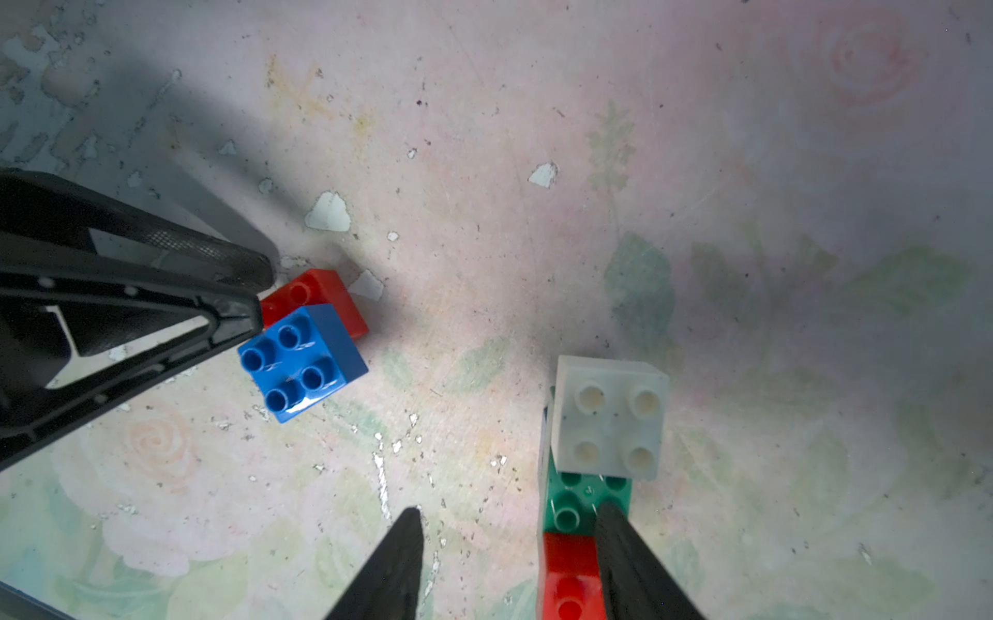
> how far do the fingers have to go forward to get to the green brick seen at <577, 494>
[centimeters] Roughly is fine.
3
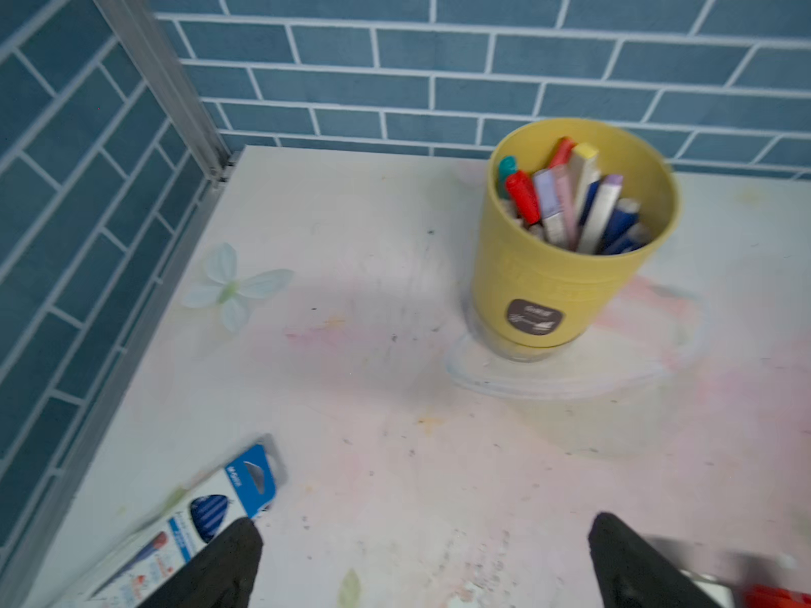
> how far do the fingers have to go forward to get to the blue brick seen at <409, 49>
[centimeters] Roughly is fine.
40
